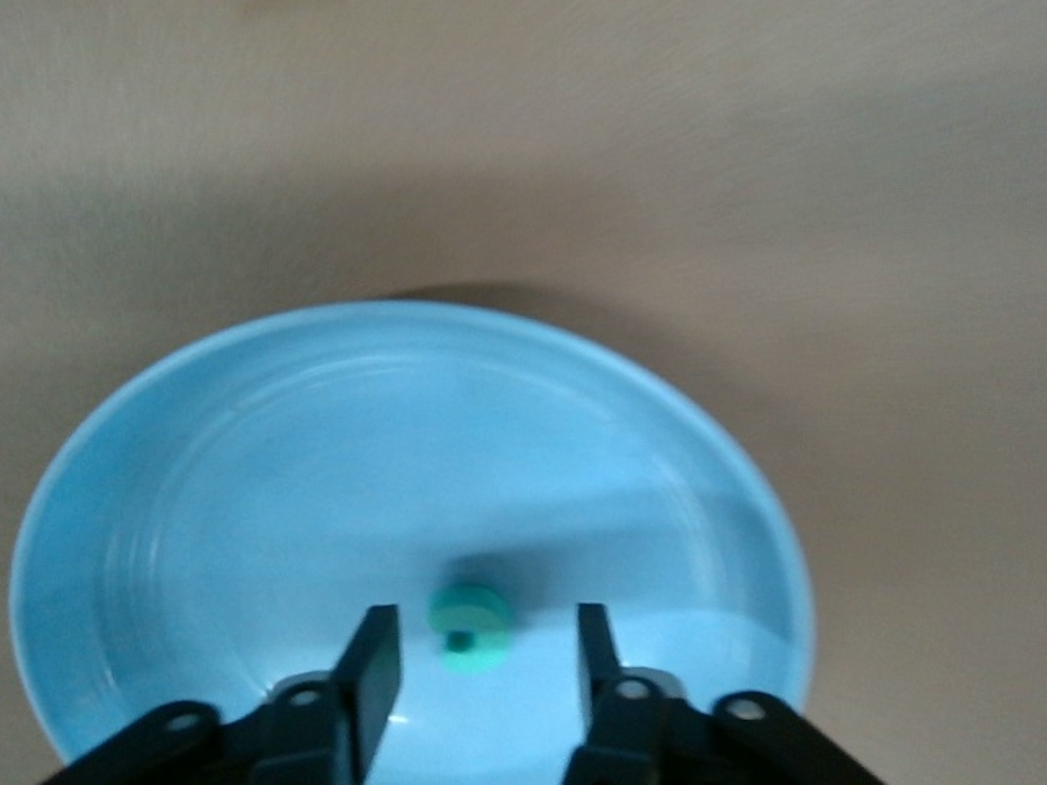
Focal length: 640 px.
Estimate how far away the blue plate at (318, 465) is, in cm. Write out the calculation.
Real span ≈ 19.0 cm
Opposite edges: (18, 543), (795, 543)
Span in pixels = 795 - 18 = 777 px
Distance from the camera = focal length * real span / span in pixels = 640 * 19.0 / 777 = 15.6 cm
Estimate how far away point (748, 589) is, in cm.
17.4
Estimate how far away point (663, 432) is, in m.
0.16
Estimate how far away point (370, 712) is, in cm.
13.0
